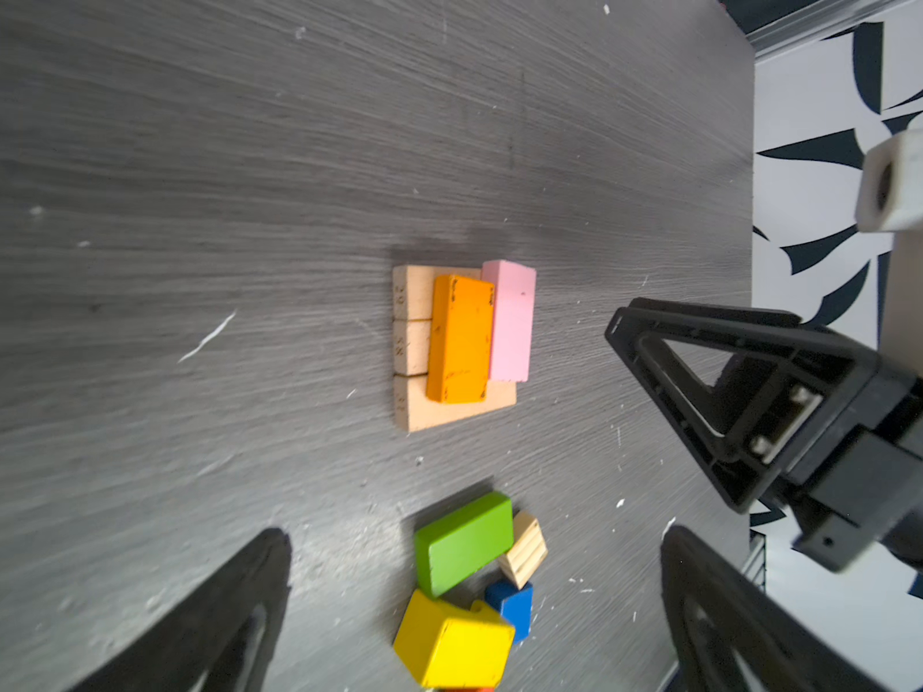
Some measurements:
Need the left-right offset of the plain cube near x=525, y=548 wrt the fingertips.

3.7cm right

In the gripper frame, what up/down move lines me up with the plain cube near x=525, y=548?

13.5cm down

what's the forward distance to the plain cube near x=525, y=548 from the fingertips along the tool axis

9.8cm

